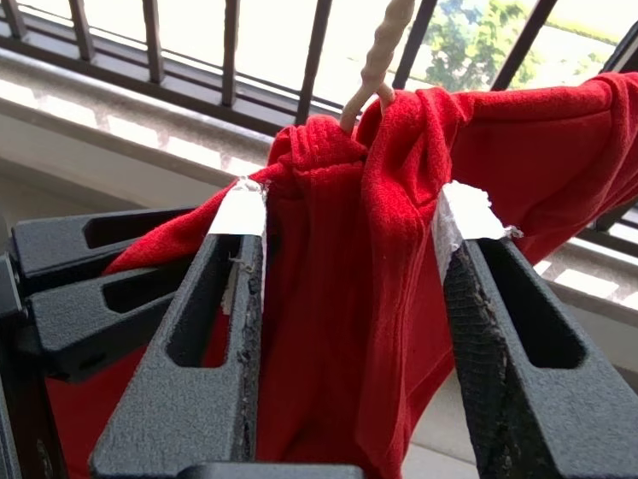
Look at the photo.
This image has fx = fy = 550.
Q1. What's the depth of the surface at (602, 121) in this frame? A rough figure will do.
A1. 15 cm

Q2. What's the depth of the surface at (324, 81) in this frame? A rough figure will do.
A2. 86 cm

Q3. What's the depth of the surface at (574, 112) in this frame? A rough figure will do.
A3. 14 cm

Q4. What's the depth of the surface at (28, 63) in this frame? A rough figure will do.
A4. 97 cm

